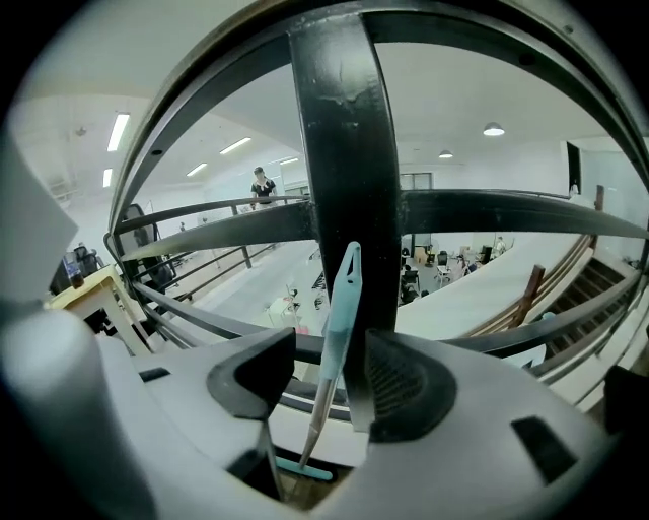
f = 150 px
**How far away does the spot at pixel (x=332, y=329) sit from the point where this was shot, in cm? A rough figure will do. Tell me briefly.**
Roughly 9 cm.

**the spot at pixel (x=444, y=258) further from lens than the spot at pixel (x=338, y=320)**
Yes

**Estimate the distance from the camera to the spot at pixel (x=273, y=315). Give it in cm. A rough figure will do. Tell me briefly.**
Around 403 cm.

